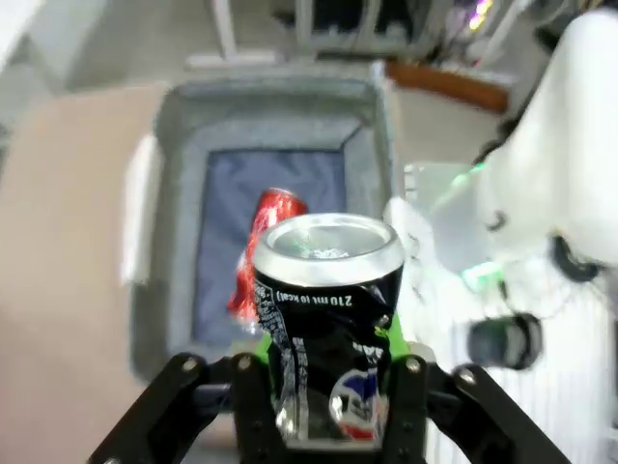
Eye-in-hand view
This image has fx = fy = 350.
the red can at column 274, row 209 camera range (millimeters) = 331
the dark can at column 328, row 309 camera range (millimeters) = 104
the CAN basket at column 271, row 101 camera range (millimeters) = 351
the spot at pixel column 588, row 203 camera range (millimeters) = 201
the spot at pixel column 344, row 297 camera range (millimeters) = 102
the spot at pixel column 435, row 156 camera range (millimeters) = 1342
